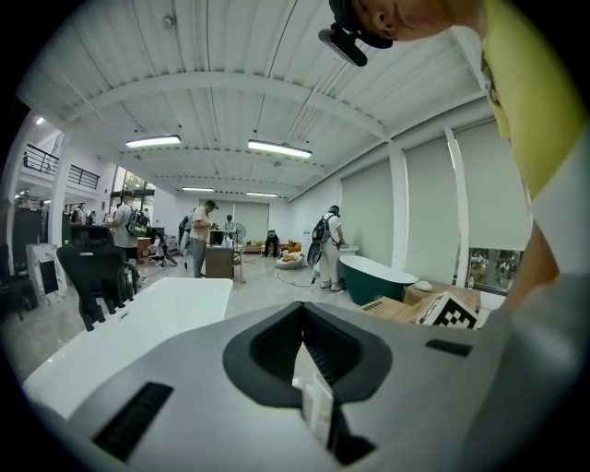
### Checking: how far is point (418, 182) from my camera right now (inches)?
68.8 inches

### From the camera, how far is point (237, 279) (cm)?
273.0 centimetres

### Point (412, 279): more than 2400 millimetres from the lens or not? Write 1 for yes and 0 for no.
0

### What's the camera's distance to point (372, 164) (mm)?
2550 millimetres

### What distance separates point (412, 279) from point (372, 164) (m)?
2.330 metres

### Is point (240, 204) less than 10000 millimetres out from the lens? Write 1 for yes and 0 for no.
1

